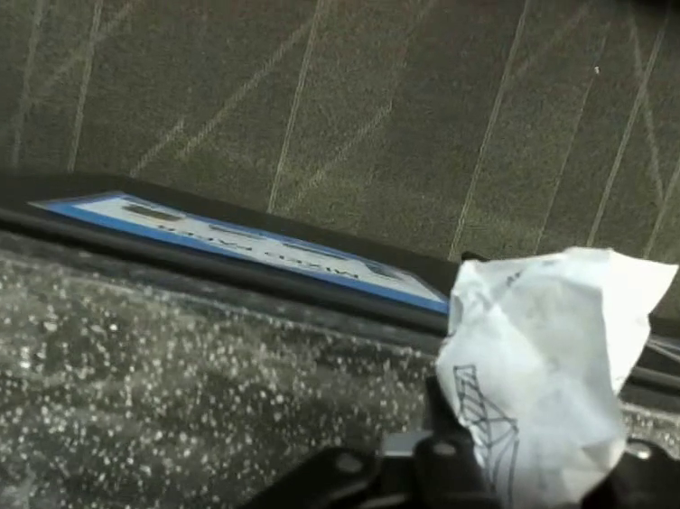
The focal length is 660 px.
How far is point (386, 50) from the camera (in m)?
1.014
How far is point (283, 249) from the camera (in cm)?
54.3
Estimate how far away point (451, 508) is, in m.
0.102
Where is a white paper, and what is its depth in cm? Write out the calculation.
Position in the image: (544, 344)
Endpoints: (436, 365), (620, 419)
Apparent size = √((620 - 436)² + (419 - 365)²) = 192 px
Actual size ≈ 3.9 cm
Depth = focal length · actual size / apparent size = 660 · 3.9 / 192 = 13.4 cm
